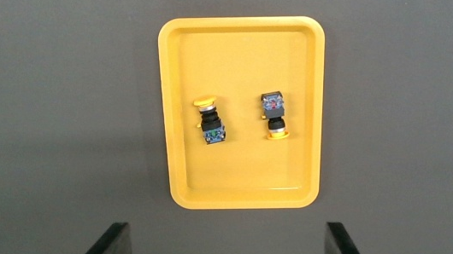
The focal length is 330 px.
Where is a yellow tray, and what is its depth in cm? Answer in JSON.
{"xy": [234, 59], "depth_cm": 56.0}
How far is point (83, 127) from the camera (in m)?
0.597
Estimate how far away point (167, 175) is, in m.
0.617
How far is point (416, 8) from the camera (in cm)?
53.5
